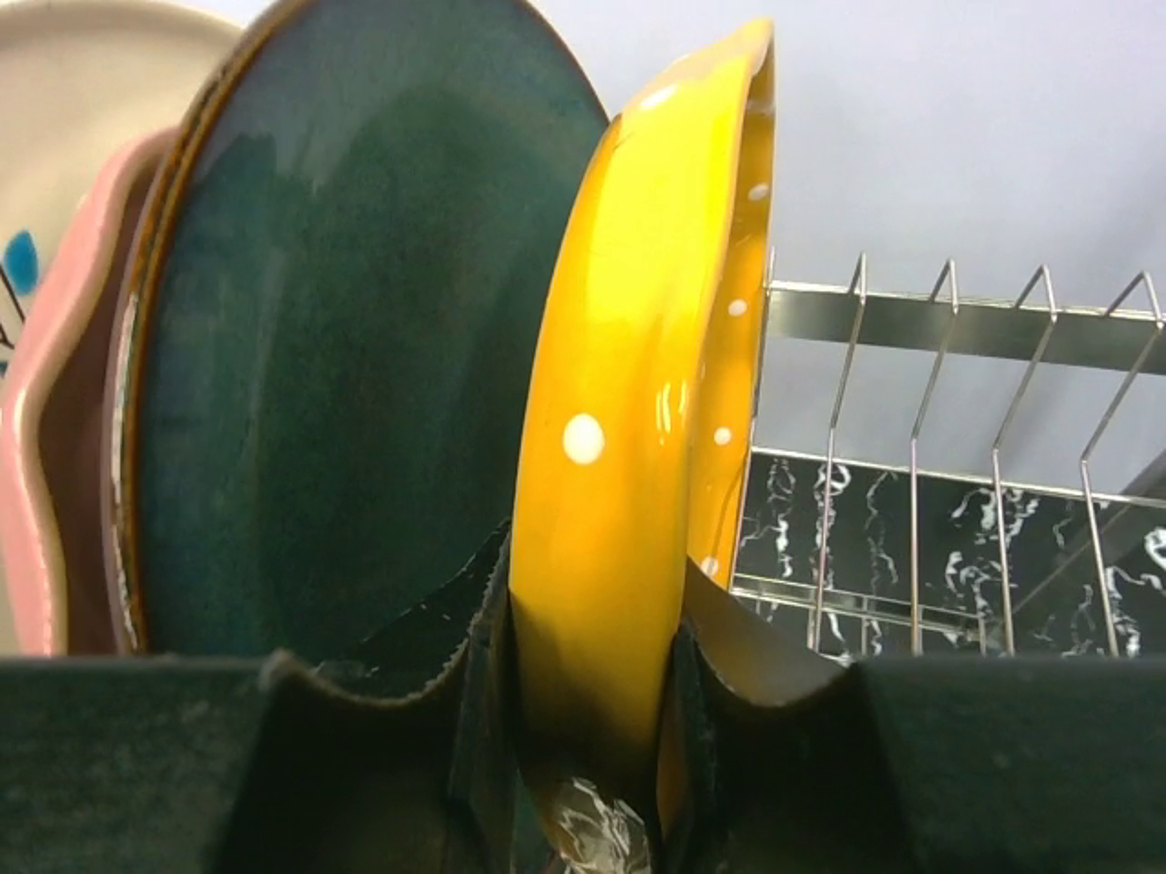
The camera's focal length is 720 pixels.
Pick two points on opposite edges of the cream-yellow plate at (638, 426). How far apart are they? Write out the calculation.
Real span ≈ 11.2 cm
Edge pixels: (588, 775), (691, 56)
Span in the image = √((691 - 588)² + (775 - 56)²) = 726 px
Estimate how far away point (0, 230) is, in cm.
13.8
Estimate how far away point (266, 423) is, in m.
0.109
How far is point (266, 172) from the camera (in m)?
0.103
